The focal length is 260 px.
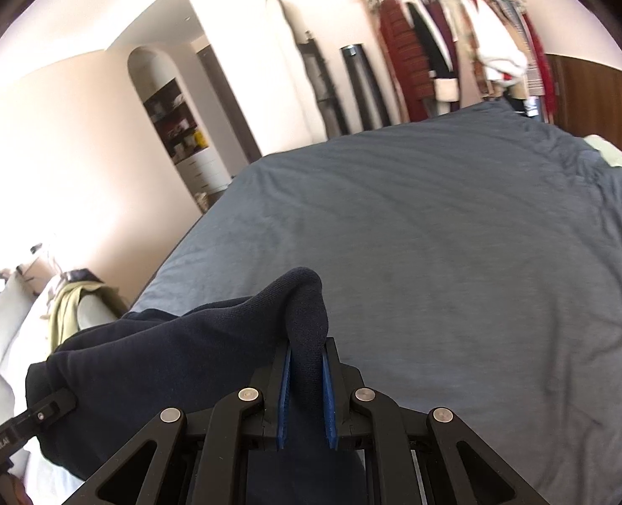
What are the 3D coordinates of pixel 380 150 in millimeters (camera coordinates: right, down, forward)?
(255, -382, 882)

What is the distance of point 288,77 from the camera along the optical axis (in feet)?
4.546

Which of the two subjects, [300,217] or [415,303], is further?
[300,217]

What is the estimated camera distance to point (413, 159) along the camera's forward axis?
2.419 ft

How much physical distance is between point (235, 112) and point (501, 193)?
129.69 inches

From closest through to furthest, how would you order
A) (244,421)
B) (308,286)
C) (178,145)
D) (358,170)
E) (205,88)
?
1. (244,421)
2. (308,286)
3. (358,170)
4. (205,88)
5. (178,145)

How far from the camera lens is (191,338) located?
0.416 feet

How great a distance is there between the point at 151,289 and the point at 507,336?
0.836m

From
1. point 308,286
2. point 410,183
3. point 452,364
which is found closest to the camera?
point 308,286

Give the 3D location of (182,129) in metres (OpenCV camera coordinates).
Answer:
(-1.755, -1.748, 2.965)

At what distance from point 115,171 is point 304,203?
5.950 feet

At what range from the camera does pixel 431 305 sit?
0.335 meters

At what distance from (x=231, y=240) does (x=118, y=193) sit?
1624mm

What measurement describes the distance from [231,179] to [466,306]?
321.6 cm

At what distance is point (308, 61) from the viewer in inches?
49.96

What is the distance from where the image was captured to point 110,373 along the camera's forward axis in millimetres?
130

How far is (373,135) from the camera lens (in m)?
1.044

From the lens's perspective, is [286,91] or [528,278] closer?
[528,278]

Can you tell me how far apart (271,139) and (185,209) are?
3.784ft

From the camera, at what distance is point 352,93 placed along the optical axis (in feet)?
4.482

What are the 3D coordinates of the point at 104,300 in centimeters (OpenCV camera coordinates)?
(-85.3, 17.8, 80.5)

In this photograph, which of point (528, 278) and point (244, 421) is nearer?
point (244, 421)

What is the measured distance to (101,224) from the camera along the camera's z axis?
4.704 feet
